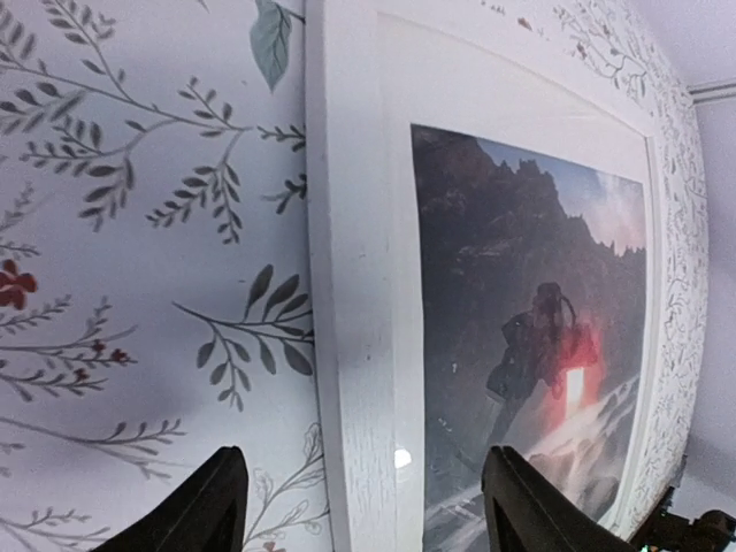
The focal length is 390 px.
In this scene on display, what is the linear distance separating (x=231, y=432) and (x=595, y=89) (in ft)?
0.999

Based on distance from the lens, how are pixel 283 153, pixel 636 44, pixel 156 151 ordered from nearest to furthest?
pixel 156 151 < pixel 283 153 < pixel 636 44

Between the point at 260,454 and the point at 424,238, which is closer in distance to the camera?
the point at 260,454

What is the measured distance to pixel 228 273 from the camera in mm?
114

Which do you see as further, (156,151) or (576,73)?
(576,73)

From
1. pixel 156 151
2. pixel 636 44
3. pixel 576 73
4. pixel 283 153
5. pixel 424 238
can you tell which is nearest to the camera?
pixel 156 151

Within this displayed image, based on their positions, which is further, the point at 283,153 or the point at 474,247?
the point at 474,247

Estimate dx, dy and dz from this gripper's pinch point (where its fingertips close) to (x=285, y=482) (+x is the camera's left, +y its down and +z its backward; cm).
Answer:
(2.8, 2.4, -3.1)

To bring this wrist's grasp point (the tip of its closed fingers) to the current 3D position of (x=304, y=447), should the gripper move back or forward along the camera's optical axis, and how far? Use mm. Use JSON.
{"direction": "forward", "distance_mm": 34}

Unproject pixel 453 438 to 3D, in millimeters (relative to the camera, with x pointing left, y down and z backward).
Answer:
(-39, 73, -156)

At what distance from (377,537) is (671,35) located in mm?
767

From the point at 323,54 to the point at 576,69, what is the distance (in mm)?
204

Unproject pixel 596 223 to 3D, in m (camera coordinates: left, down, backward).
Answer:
(-0.150, -0.030, -0.223)

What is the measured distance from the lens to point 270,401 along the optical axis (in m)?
0.122

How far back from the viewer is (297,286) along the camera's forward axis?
126mm

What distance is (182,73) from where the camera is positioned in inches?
4.06

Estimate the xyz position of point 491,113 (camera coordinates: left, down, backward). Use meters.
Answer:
(-0.059, -0.073, -0.166)

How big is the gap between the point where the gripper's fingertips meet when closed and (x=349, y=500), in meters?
0.041

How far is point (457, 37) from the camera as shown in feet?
0.498

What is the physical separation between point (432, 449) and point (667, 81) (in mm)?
580

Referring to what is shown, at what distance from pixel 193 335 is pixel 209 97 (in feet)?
0.242

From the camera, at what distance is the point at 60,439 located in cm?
8.5

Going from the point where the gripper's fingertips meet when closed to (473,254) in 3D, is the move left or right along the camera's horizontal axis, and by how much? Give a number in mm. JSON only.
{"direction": "right", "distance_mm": 45}

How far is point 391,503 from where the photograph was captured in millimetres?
130

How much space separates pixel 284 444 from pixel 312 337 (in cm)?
3.9

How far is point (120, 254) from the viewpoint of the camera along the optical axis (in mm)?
97

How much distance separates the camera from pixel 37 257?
8.4cm
